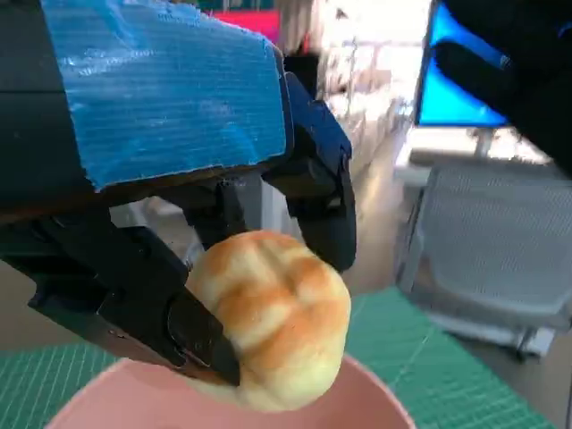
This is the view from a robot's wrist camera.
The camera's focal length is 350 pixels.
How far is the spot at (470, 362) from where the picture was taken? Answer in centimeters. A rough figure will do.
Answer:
Maybe 37 centimeters.
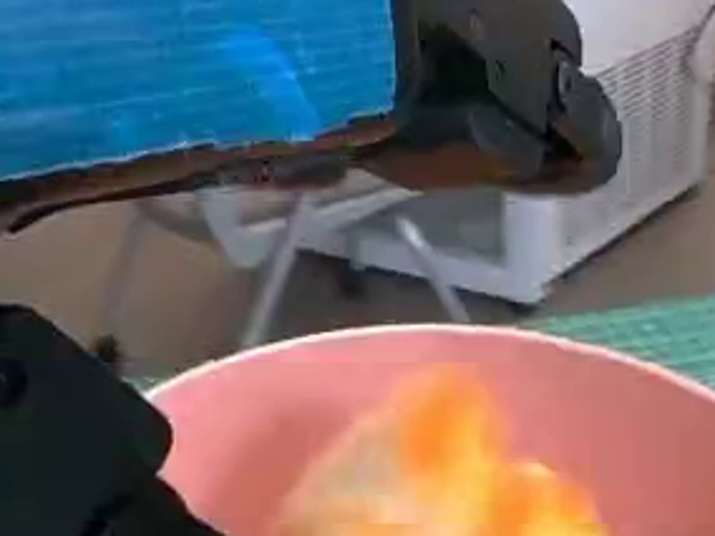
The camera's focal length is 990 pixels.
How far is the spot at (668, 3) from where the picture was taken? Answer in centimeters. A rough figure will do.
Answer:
Maybe 177 centimeters.
